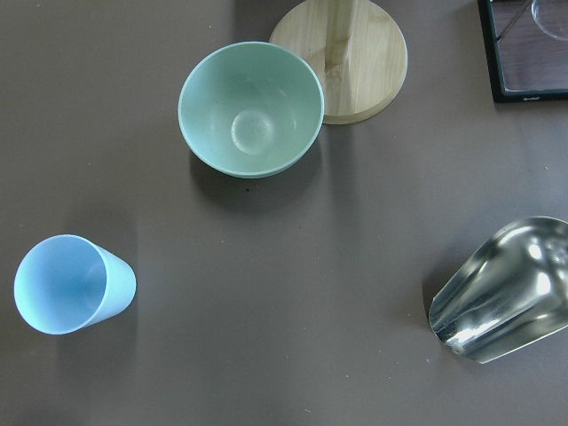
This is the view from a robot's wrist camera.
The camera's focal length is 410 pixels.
From where this photo was taken, how far away is the surface at (243, 48), in mm?
392
For this image, determine the depth of the surface at (483, 70). Measure in mm.
439
Please tell me the depth of the surface at (278, 98) as seen from the camera. Measure in mm.
420
If you measured straight from the surface at (358, 350) to the surface at (369, 360) with a ruler, what would you get, in mm?
14
How far away does the surface at (295, 228) sit from the point where this was shot, in mm?
409
how far apart the surface at (243, 48) and the surface at (278, 98)
Measure in mm.
58
